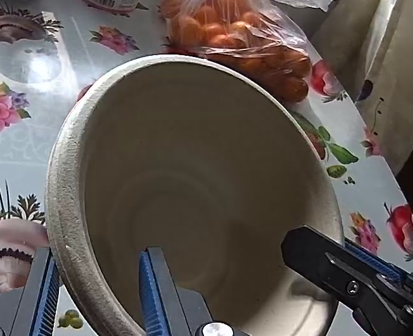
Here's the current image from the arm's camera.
When the point at column 164, row 325 and the point at column 11, row 44 are compared by camera distance, the farther is the point at column 11, row 44.
Comparing the point at column 32, row 234 with the point at column 61, row 53, the nearer to the camera is the point at column 32, row 234.
The point at column 3, row 233 is at a depth of 8.3 inches.
The camera sees the point at column 82, row 154 at a depth of 4.5 inches.
From the lens, the point at column 10, row 147 is about 9.9 inches away.
